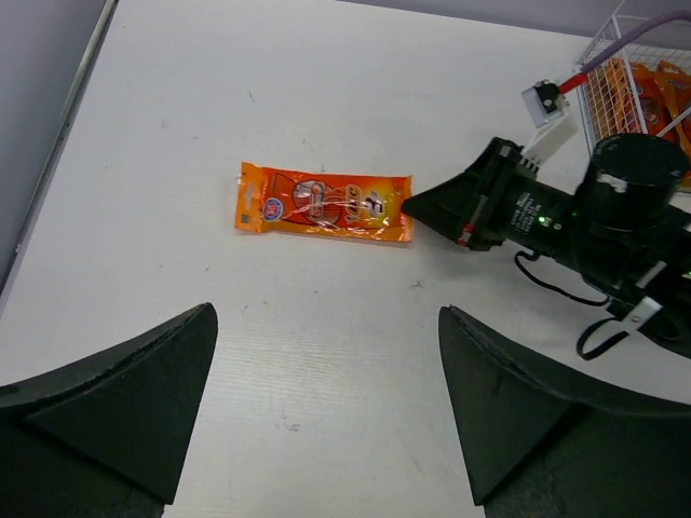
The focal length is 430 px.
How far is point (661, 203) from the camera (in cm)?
27.7
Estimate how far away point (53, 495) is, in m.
0.069
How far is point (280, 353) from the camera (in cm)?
40.6
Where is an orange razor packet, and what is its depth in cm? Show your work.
Pixel: (341, 205)
Edge pixels: (238, 196), (400, 210)
Size in the image = √((400 - 238)² + (210 - 196)²) = 163 px
Real size ≈ 17.3 cm
Distance from the camera = focal length · real size / size in the image = 430 · 17.3 / 163 = 45.6 cm
